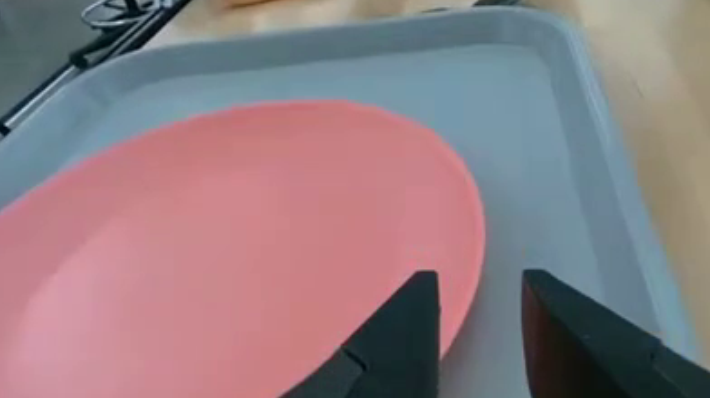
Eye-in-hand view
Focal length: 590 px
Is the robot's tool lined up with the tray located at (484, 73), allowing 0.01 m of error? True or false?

False

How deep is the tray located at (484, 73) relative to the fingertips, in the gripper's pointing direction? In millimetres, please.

294 mm

